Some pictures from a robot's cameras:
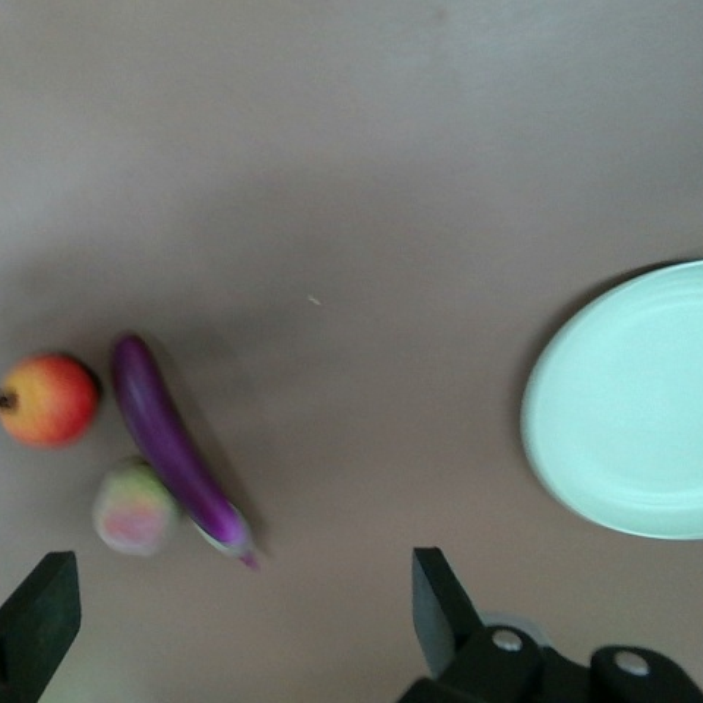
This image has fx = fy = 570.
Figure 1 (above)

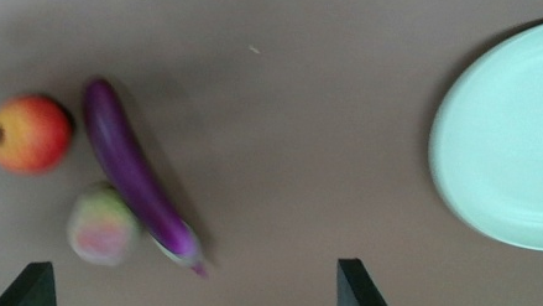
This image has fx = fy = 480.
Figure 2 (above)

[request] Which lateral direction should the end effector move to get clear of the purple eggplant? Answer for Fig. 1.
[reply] right
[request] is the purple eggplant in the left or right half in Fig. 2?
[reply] left
